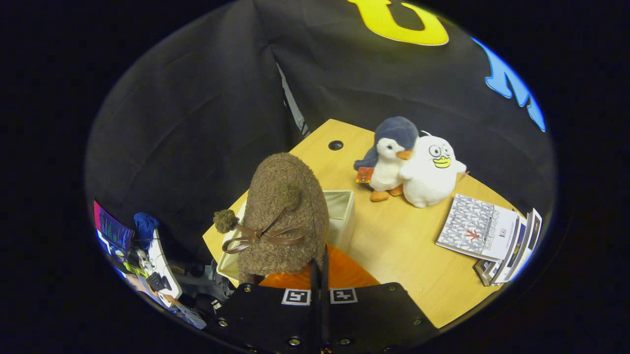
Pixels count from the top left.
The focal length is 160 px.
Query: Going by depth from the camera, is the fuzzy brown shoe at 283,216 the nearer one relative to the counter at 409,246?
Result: yes
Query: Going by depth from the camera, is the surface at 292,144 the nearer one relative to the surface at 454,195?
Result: no
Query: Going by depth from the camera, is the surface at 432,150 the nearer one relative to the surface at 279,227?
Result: no
